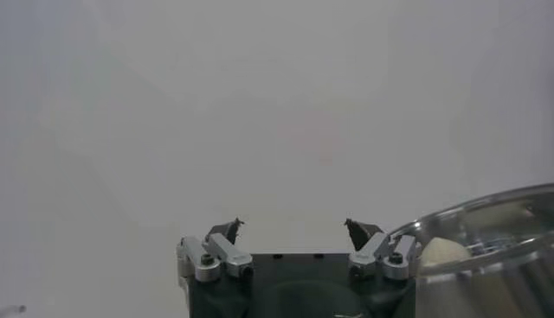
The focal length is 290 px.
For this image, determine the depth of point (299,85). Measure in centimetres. Somewhere near 71.0 cm.
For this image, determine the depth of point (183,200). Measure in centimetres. Somewhere near 64.3 cm.
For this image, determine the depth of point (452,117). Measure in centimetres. Somewhere near 76.1 cm.
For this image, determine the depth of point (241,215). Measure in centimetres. Somewhere near 65.6 cm.
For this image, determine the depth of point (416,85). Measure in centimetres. Somewhere near 75.7 cm.
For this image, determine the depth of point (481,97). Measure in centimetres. Somewhere near 78.2 cm.
